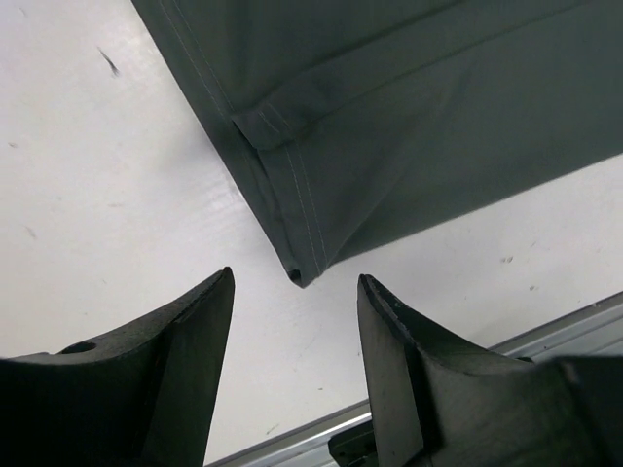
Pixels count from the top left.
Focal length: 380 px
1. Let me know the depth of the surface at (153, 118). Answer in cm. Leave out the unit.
20.4
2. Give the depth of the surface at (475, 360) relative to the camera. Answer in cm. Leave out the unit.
6.8
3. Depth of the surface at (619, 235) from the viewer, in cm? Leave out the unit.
28.6
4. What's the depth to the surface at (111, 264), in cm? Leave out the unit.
24.1
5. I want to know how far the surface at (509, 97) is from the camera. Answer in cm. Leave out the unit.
22.3
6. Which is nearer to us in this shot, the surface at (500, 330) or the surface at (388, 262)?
surface at (388, 262)
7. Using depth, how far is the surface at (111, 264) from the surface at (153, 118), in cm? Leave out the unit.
9.9
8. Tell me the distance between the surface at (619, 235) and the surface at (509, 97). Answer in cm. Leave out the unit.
15.6
